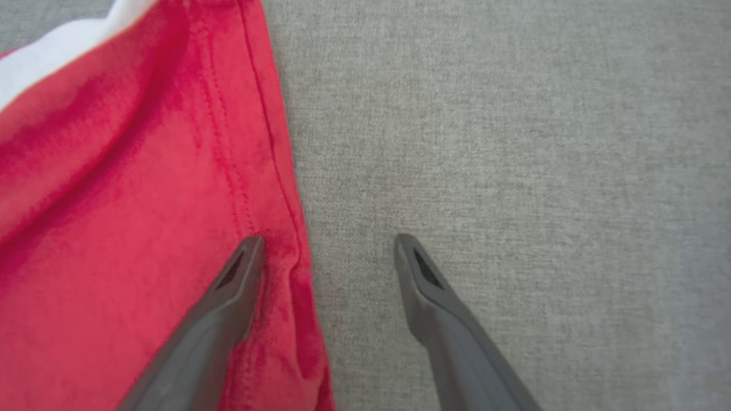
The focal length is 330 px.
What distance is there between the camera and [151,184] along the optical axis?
0.122m

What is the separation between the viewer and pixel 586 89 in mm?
127

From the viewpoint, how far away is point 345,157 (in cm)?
11.9

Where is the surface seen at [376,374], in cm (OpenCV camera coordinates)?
(0.4, 5.4, 10.0)

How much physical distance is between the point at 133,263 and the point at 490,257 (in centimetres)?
12.3

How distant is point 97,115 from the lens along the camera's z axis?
0.115 metres

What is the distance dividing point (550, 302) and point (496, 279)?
0.059 ft

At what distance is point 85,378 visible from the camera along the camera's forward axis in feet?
0.308

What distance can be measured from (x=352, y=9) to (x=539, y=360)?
142 millimetres

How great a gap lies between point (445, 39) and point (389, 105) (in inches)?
1.36

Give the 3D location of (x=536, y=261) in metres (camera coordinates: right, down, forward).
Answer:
(0.056, 0.018, 0.110)

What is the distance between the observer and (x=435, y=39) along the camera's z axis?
5.20 inches

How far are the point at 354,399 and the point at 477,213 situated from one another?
7.3 centimetres

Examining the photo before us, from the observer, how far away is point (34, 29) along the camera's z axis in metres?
0.129

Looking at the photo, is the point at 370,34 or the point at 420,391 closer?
the point at 420,391

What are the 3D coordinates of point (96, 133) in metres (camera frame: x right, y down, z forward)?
(-0.097, -0.027, 0.114)

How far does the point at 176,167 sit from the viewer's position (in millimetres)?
123

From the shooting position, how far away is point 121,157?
0.407ft

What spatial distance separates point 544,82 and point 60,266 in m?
0.185

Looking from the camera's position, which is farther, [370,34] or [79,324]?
[370,34]
